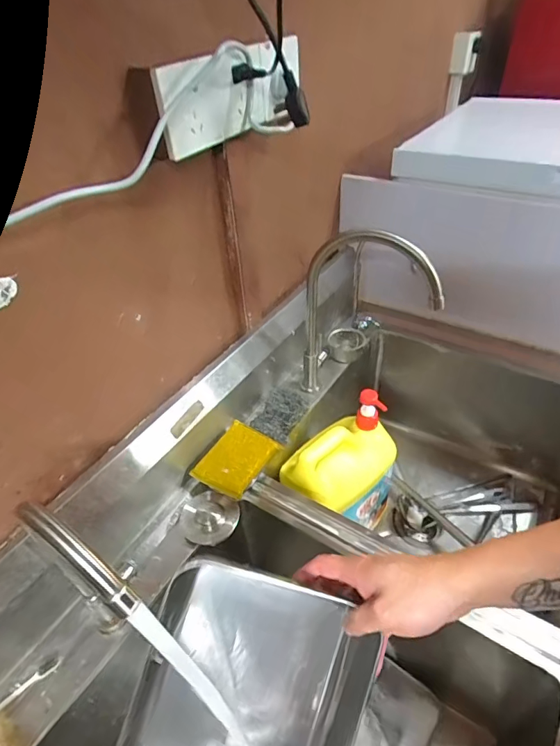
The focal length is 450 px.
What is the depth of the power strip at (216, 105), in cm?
54.8
